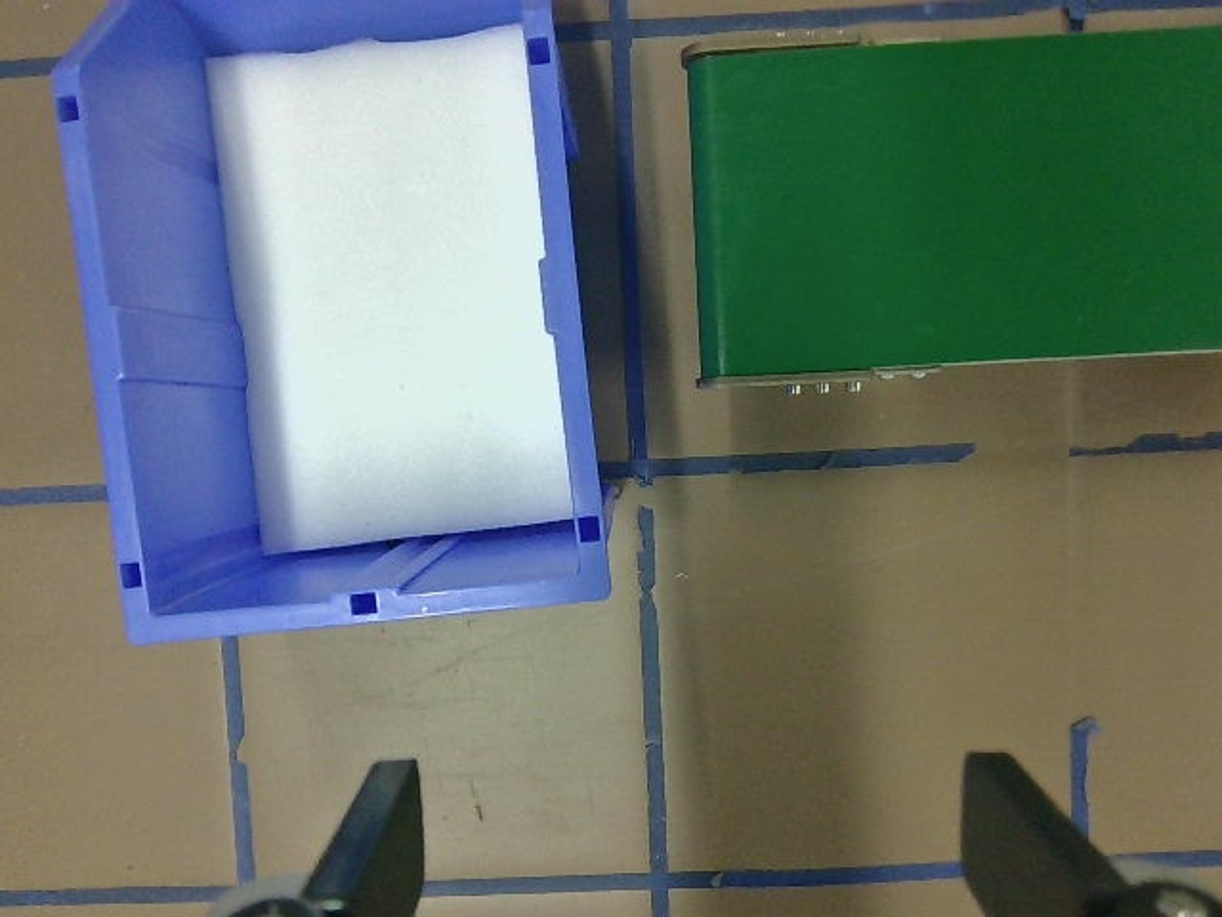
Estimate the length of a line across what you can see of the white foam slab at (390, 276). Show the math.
Real span ≈ 25.1 cm
Edges: (364, 42), (419, 533)
Apparent span = √((419 − 364)² + (533 − 42)²) = 494 px
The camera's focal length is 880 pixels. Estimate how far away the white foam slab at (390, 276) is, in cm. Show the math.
Depth = focal length × real span / apparent span = 880 × 25.1 / 494 = 44.7 cm
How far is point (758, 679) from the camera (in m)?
0.50
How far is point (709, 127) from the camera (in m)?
0.41
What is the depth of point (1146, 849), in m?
0.50
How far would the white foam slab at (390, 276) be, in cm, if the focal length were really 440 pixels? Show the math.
Depth = focal length × real span / apparent span = 440 × 25.1 / 494 = 22.4 cm
